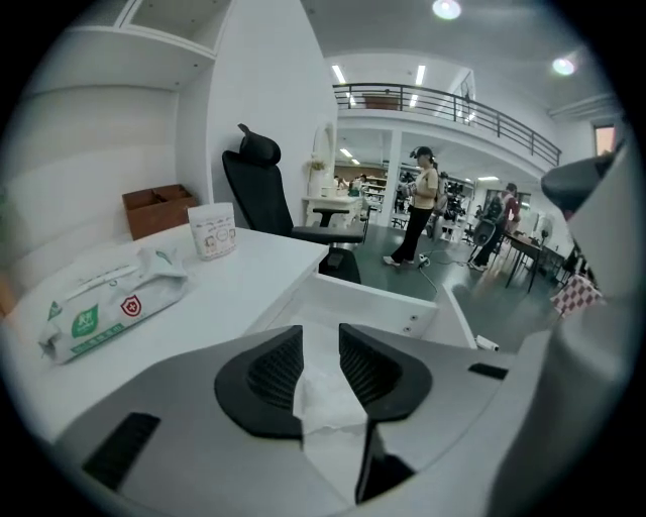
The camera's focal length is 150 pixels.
How far off is the spot at pixel [440, 163] from whoever took this picture (m)? Leave out the unit.
3.33
How far off is the spot at pixel [431, 257] from whoever took this picture (m)? Leave out the unit.
2.21
How far off is the spot at pixel [397, 175] from whoever took this picture (m)? Leave out the unit.
3.13
How far off is the small white cup at [213, 230] from whoever took this picture (m)? Leave out the unit.
0.20
How far off is the spot at pixel [289, 159] from whoever took this picture (m)? Leave out the unit.
0.99
How far off is the spot at pixel [430, 134] from whoever took this picture (m)? Leave out the unit.
2.46
